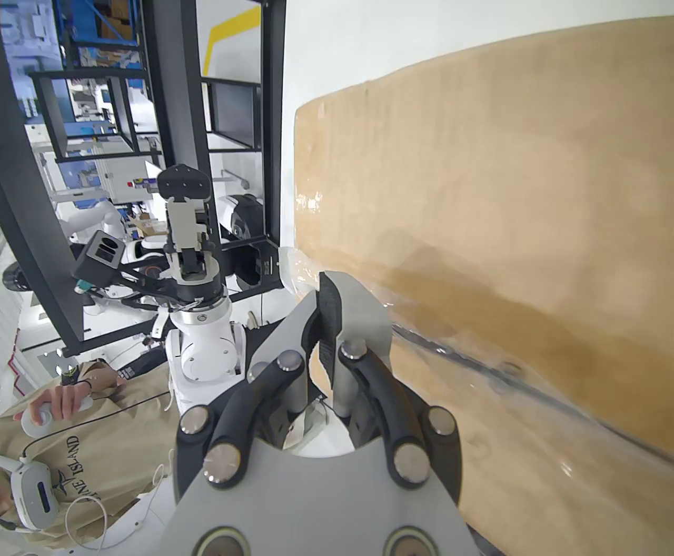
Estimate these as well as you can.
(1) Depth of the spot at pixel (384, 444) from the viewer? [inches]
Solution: 2.4
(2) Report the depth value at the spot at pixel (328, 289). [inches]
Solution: 4.2
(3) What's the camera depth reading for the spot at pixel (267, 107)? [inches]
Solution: 29.9
